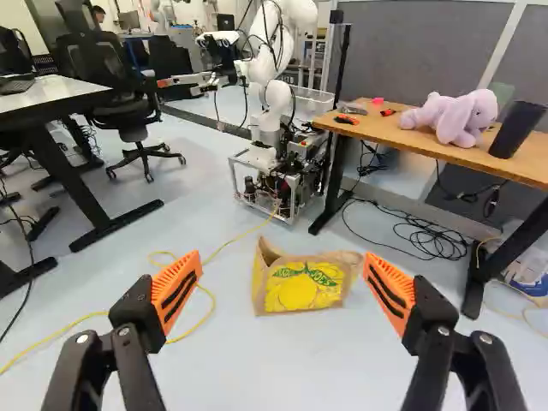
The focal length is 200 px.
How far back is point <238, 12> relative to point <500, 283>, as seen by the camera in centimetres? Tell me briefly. Something like 500.7 cm.
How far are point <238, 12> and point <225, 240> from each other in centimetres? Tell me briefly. I'd say 792.7 cm.
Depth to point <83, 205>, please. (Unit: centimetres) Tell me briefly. Roughly 115.8 cm.
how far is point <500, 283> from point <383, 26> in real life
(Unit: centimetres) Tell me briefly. 151.1 cm
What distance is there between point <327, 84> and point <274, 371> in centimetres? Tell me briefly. approx 171.9 cm
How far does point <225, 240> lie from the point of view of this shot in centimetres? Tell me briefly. Maybe 130.0 cm.
